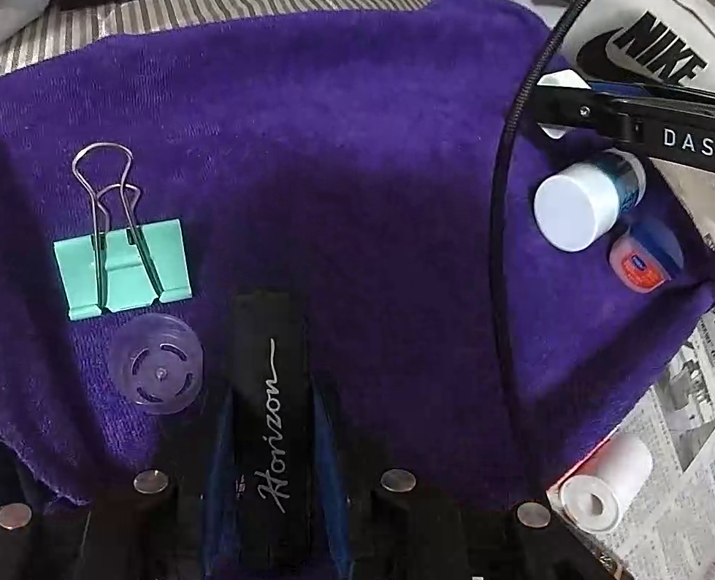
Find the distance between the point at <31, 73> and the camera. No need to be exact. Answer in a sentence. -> The range from the camera to the point at <31, 73> is 12 centimetres.
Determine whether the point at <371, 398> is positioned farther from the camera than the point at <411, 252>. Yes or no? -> No.
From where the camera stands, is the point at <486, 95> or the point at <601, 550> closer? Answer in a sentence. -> Of the point at <486, 95> and the point at <601, 550>, the camera is closer to the point at <601, 550>.
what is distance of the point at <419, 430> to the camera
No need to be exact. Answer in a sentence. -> The depth of the point at <419, 430> is 15 centimetres.
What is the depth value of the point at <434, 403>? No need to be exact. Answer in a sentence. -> The camera is separated from the point at <434, 403> by 15 centimetres.
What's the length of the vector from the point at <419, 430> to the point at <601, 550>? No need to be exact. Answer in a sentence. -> The straight-line distance between the point at <419, 430> and the point at <601, 550> is 11 centimetres.
